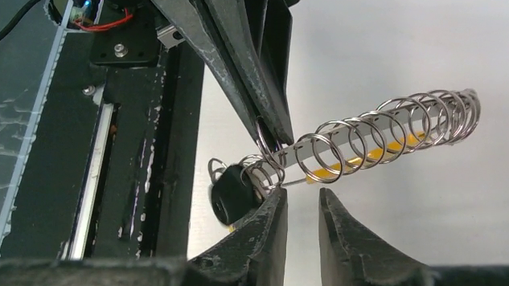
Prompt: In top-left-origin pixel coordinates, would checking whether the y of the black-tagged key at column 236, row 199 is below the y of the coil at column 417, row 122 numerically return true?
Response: no

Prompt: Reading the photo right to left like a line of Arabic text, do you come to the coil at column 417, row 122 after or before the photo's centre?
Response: before

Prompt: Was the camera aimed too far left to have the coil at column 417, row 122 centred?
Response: yes

